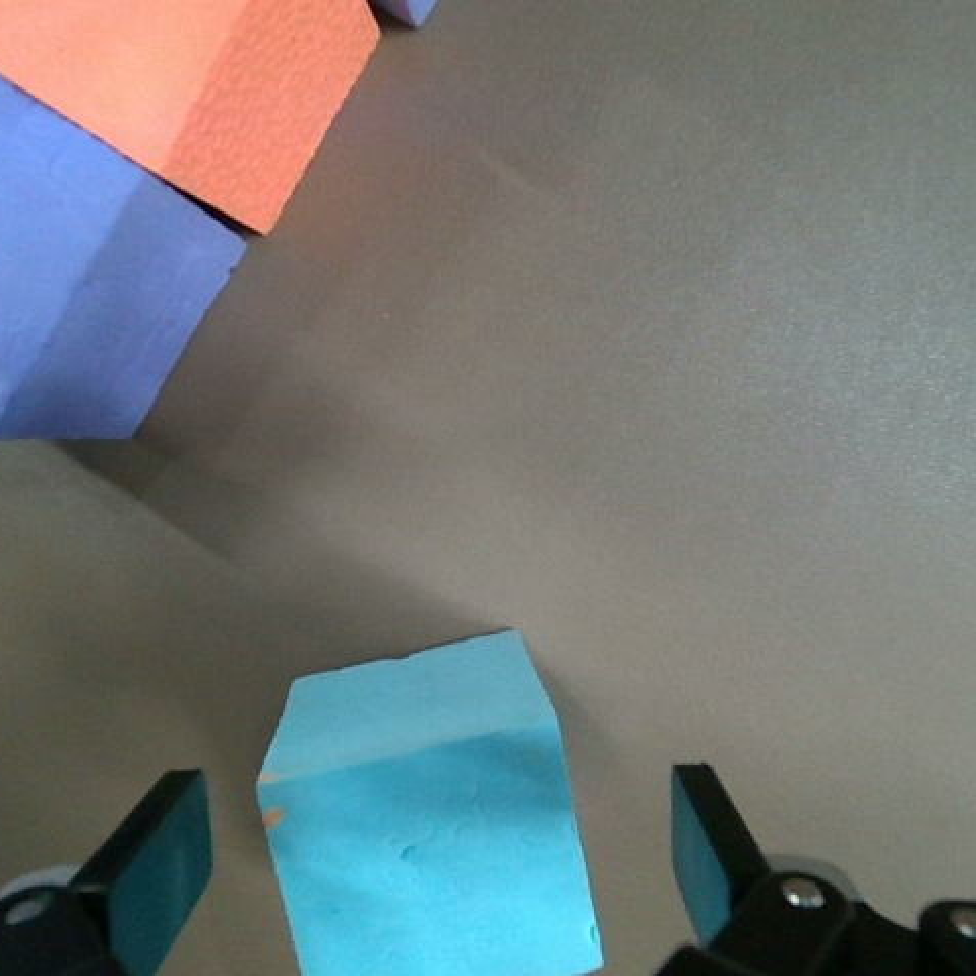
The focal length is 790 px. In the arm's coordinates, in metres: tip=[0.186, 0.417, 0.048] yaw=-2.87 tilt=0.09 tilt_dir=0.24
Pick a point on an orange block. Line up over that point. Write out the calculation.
Orange block: at (220, 92)
Where the gripper would land: (443, 777)
Gap right in the picture ≈ -0.041 m
Gap up in the picture ≈ 0.138 m
Picture right, in the arm's axes = (cos(yaw), sin(yaw)) = (cos(-2.87), sin(-2.87)) = (-0.963, -0.268)
Picture up, in the arm's axes = (-sin(yaw), cos(yaw)) = (0.268, -0.963)
Move = gap right · picture right + gap up · picture up = -0.041 · (-0.963, -0.268) + 0.138 · (0.268, -0.963) = (0.076, -0.122) m
Target = tip + move = (0.186, 0.417) + (0.076, -0.122) = (0.262, 0.295) m
Length of the move = √(0.076² + (-0.122)²) = 0.144 m
Lined up before the move (within 0.02 m)? 0.144 ≥ 0.02, so no
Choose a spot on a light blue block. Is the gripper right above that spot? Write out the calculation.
Light blue block: at (415, 791)
Where the gripper would land: (443, 777)
Gap right in the picture ≈ -0.005 m
Gap up in the picture ≈ 0.001 m
Picture right, in the arm's axes = (cos(yaw), sin(yaw)) = (cos(-2.87), sin(-2.87)) = (-0.963, -0.268)
Picture up, in the arm's axes = (-sin(yaw), cos(yaw)) = (0.268, -0.963)
Move = gap right · picture right + gap up · picture up = -0.005 · (-0.963, -0.268) + 0.001 · (0.268, -0.963) = (0.005, 0.000) m
Target = tip + move = (0.186, 0.417) + (0.005, 0.000) = (0.191, 0.417) m
Length of the move = √(0.005² + 0.000²) = 0.005 m
Lined up (within 0.02 m)? 0.005 < 0.02, so yes
